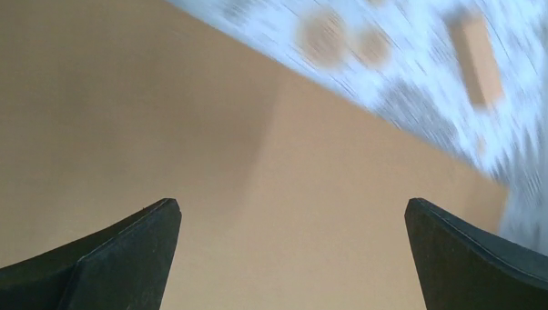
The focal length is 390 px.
- How far from the camera would you say the spot at pixel (268, 295) is? (Unit: millimeters) No need to be exact. Say it as you would aloud.
- two hundred fifty-four millimetres
- What's the camera depth reading for the spot at pixel (230, 195)? (Unit: millimeters) No need to be exact. Say it as you would aloud.
- two hundred thirty-six millimetres
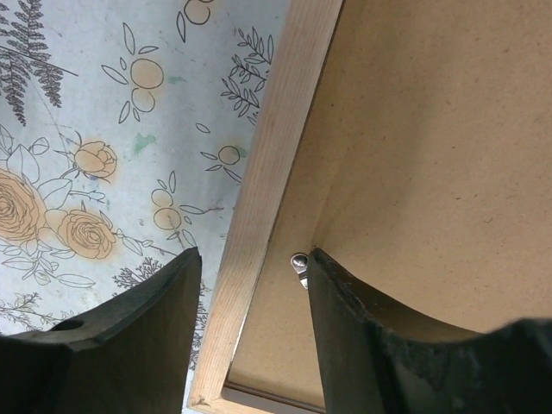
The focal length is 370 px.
- How far from the camera would you say the spot at pixel (206, 378) is? (Unit: millimeters) No need to be exact. Say it as you would aloud.
- one hundred seventy-six millimetres
- What's the camera depth reading for the spot at pixel (541, 252)? (Unit: millimeters) No need to be exact. Say it as you would aloud.
- one hundred forty-three millimetres
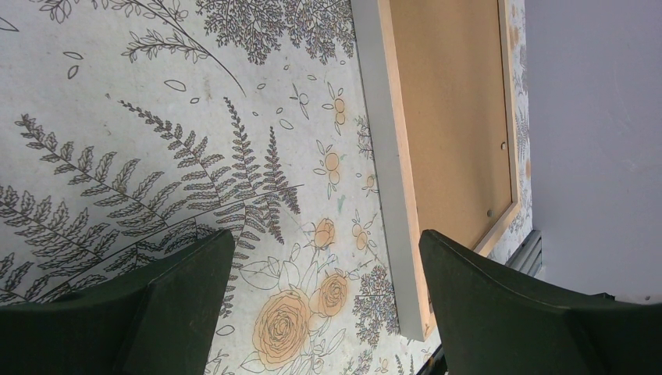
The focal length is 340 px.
- How far from the camera would you say the spot at pixel (114, 239) is? (Unit: millimeters) No need to be exact. Say it as you would aloud.
- one hundred nineteen millimetres
- What's the camera depth reading for the spot at pixel (70, 42)? (Unit: millimeters) No need to be exact. Say it as you would aloud.
- one hundred nine millimetres
